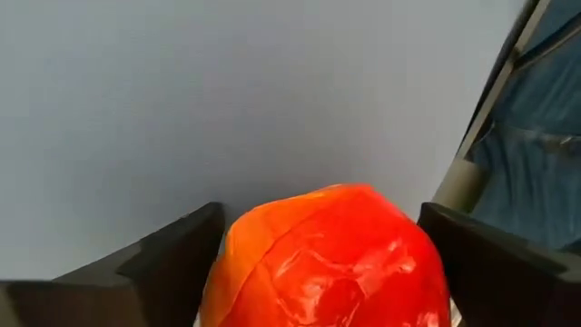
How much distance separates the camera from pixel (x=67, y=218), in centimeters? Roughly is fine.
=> Around 8cm
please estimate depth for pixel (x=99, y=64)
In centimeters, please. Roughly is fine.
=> Around 7cm
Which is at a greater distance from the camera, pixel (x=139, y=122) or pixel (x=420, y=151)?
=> Pixel (x=420, y=151)
